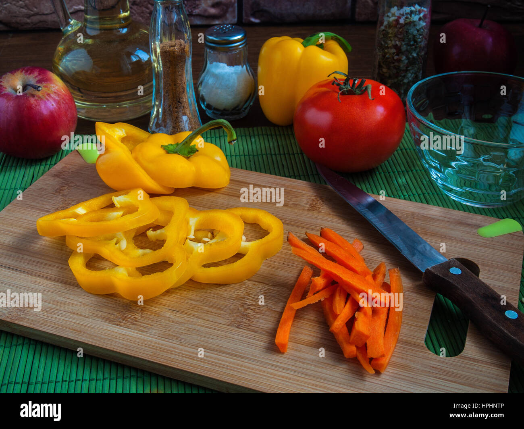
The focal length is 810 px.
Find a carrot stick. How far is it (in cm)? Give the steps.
Position in the image: (391, 324)
Edge pixels: (382, 371), (399, 270)
Size in the image = √((399 − 382)² + (371 − 270)²) = 102 px
Actual size ≈ 6.0 cm
Depth = focal length × actual size / size in the image = 810 × 6.0 / 102 = 47.6 cm
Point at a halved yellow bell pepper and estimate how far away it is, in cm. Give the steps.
Position in the image: (161, 158)
Edge pixels: (98, 156), (226, 161)
Size in the image = √((226 − 98)² + (161 − 156)²) = 128 px
Actual size ≈ 9.0 cm
Depth = focal length × actual size / size in the image = 810 × 9.0 / 128 = 57.0 cm
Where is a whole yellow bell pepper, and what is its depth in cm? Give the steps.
Position in the image: (296, 71)
Edge pixels: (260, 103), (335, 35)
Size in the image = √((335 − 260)² + (103 − 35)²) = 101 px
Actual size ≈ 8.4 cm
Depth = focal length × actual size / size in the image = 810 × 8.4 / 101 = 67.4 cm
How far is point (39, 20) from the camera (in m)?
0.865
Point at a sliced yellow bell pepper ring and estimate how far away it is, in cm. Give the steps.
Position in the image: (126, 244)
Edge pixels: (69, 248), (187, 223)
Size in the image = √((187 − 69)² + (248 − 223)²) = 121 px
Actual size ≈ 7.7 cm
Depth = focal length × actual size / size in the image = 810 × 7.7 / 121 = 51.5 cm
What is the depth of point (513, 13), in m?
0.887
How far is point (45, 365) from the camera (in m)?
0.476
